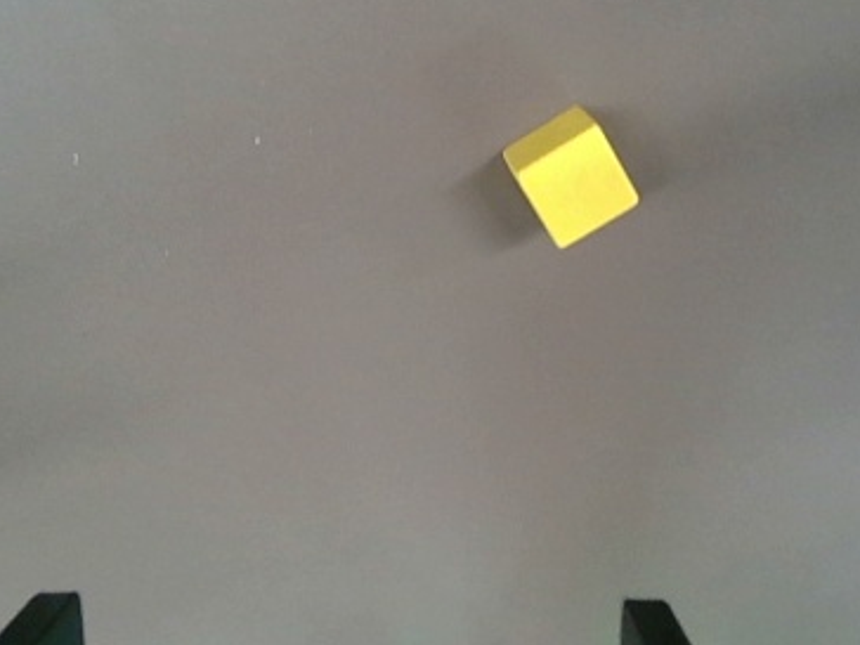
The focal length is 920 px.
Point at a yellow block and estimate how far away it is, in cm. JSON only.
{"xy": [565, 166], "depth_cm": 47.4}
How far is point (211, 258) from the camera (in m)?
0.525
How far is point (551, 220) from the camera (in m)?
0.485
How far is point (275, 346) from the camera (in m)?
0.551
